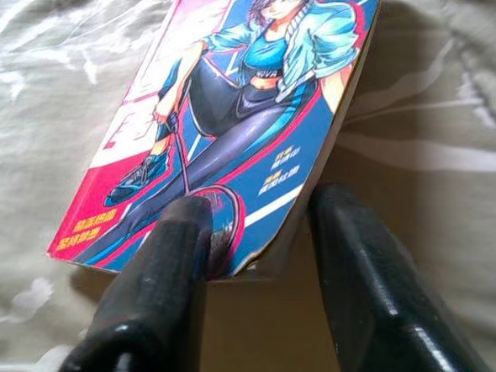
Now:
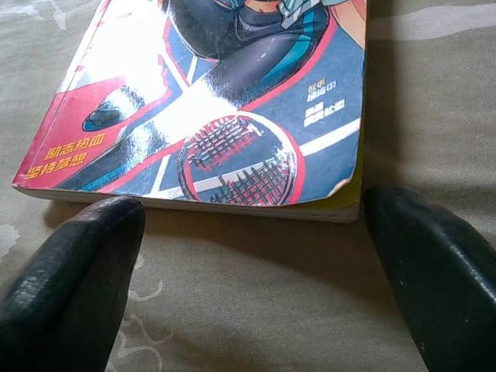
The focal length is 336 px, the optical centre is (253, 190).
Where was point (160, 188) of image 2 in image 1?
hidden
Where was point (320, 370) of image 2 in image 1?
out of view
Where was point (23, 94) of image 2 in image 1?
[54, 146]
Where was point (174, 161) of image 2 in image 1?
hidden
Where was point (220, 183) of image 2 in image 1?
hidden
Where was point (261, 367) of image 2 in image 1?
out of view
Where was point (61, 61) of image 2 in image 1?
[91, 118]
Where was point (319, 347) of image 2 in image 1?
out of view
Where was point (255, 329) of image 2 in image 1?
out of view
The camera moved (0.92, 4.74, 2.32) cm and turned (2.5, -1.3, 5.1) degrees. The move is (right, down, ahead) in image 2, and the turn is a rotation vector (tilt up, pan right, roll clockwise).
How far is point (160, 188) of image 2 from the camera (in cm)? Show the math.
Same point in image 1: hidden, so can't triangulate
Depth by eye ≈ 12.4 cm
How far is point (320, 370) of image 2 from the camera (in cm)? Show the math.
Same point in image 1: out of view, so can't triangulate
Depth by eye ≈ 10.2 cm
